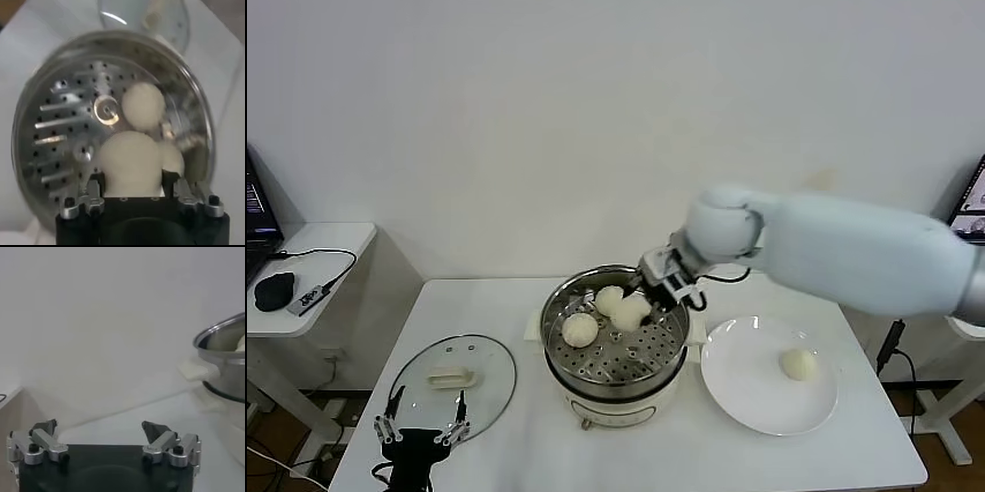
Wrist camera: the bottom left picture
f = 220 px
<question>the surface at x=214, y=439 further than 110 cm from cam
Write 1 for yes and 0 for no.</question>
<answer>0</answer>
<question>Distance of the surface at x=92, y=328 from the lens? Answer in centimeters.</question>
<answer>About 66.4 cm</answer>
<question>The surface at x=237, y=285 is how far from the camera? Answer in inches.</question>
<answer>About 25.7 in</answer>
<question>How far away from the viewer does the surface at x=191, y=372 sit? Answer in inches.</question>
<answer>About 14.1 in</answer>
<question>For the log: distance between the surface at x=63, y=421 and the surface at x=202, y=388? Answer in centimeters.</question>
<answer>About 49.2 cm</answer>
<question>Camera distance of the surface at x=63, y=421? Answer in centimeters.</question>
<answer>About 73.6 cm</answer>
